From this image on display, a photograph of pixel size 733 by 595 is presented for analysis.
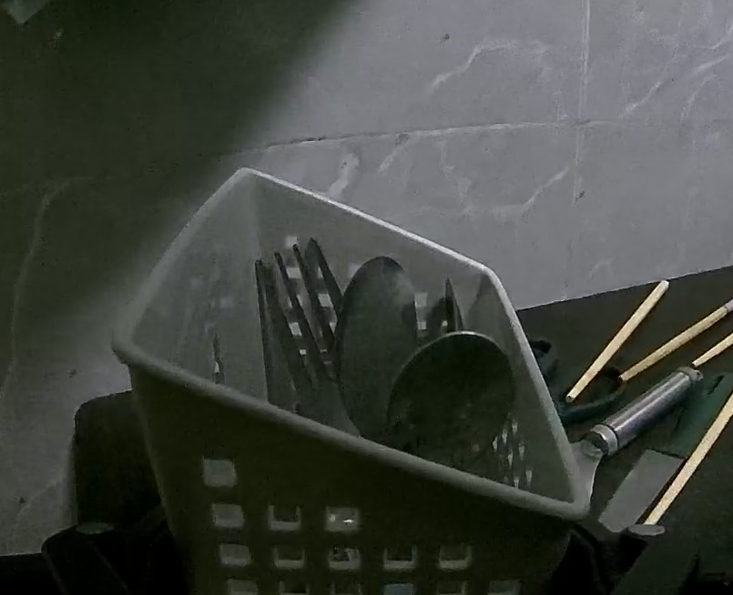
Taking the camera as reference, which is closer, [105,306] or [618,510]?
[618,510]

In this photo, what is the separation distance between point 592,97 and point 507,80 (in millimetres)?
76

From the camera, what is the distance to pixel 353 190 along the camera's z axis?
0.431 metres

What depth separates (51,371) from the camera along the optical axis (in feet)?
1.303

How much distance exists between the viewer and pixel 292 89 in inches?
15.38

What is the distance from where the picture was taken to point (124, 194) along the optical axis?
1.236 feet

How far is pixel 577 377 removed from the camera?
41.9 cm

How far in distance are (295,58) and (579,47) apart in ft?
0.686

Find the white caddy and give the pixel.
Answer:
(356, 529)

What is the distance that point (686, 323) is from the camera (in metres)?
0.488

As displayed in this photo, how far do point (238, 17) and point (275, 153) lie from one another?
86mm

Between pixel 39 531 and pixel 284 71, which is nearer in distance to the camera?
pixel 284 71

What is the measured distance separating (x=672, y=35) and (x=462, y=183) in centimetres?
22.3

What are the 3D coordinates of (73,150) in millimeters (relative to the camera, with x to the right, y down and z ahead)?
(-166, -85, 356)

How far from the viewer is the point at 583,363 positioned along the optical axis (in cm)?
43.7

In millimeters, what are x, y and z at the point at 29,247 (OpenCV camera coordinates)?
(-197, -31, 365)

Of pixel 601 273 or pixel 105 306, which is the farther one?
pixel 601 273

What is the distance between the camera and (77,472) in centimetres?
34.2
